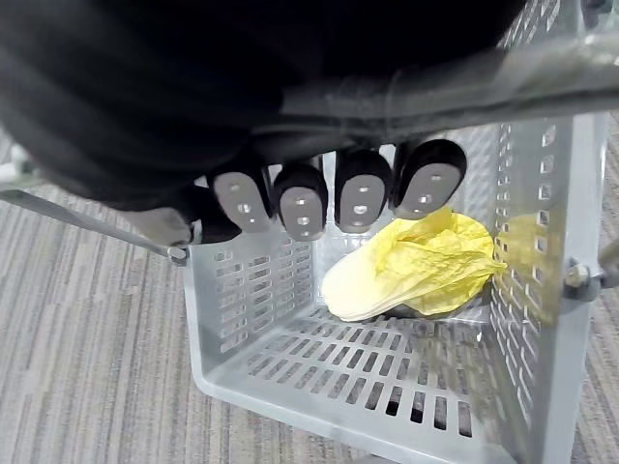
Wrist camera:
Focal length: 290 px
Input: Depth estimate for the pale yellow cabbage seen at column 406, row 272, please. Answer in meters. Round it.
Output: 0.31 m
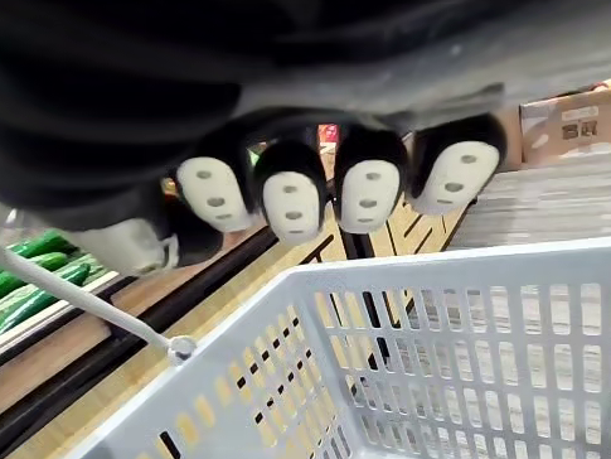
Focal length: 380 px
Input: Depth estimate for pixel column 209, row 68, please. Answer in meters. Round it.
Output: 0.06 m
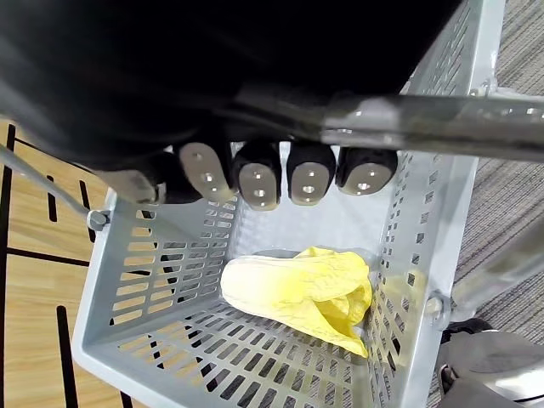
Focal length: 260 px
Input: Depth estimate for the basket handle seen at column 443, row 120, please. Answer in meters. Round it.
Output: 0.05 m
